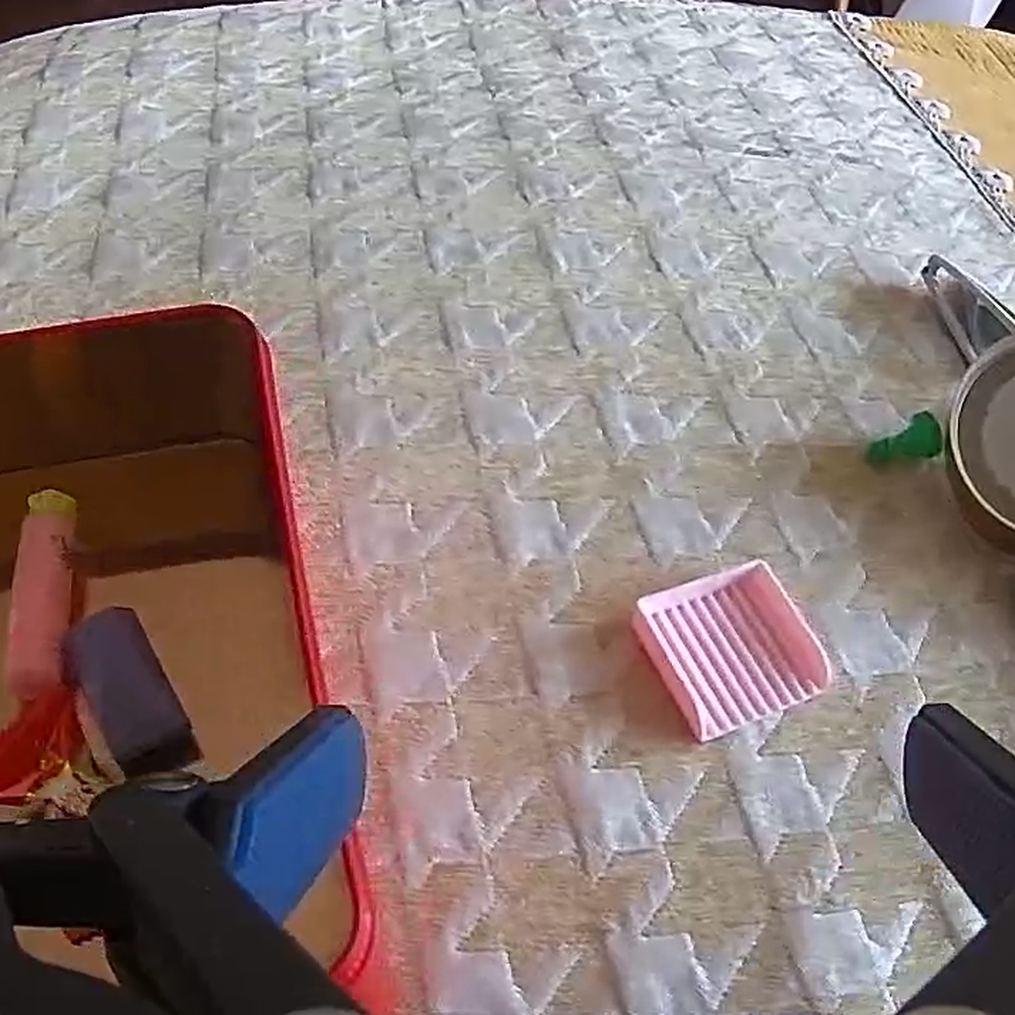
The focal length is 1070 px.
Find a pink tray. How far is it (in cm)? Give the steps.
Pixel: (730, 639)
Edge pixels: (696, 581), (771, 715)
Span in pixels = sqrt((771 - 696)^2 + (715 - 581)^2) = 154 px
Real span: about 4.4 cm
Distance from the camera = focal length * real span / span in pixels = 1070 * 4.4 / 154 = 30.6 cm
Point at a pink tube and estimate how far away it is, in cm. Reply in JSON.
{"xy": [43, 595], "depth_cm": 24.6}
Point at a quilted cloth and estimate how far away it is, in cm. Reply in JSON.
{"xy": [572, 266], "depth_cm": 40.1}
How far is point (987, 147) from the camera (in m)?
0.53
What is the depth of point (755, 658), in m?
0.29
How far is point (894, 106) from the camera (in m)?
0.54
